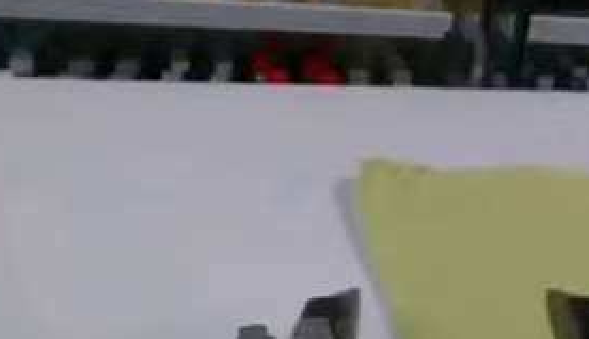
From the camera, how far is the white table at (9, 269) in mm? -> 324
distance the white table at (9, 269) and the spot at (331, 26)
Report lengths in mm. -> 750
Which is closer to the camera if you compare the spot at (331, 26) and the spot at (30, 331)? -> spot at (30, 331)
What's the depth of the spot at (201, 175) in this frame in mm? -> 401
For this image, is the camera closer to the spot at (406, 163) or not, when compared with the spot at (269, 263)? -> No
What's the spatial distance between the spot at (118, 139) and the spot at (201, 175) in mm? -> 66
